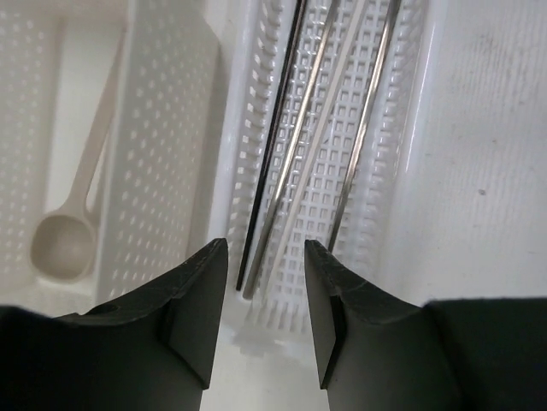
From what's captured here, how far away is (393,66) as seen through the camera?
0.680ft

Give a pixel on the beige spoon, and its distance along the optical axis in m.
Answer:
(64,244), 0.226 m

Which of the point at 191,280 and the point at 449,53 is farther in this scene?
the point at 449,53

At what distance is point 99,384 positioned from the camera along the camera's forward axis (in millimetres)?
51

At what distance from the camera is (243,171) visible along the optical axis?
0.208 metres

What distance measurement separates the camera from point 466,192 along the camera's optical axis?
8.31 inches

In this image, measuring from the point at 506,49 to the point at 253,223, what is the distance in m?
0.189

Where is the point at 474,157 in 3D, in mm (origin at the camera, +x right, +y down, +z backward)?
(125, -33, -209)

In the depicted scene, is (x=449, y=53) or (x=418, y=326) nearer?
(x=418, y=326)

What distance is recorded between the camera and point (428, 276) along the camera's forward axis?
0.219 m

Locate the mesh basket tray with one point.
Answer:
[378, 154]

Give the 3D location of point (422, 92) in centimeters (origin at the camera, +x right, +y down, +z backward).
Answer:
(9.2, -7.4, -20.8)

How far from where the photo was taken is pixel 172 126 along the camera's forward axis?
175 mm

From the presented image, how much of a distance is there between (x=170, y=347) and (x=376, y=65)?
200 mm

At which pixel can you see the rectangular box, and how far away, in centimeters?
[162,154], 17.1 centimeters

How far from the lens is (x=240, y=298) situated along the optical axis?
225mm

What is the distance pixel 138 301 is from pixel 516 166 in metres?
0.228

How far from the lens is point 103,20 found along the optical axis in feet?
0.715

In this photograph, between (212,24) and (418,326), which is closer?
(418,326)
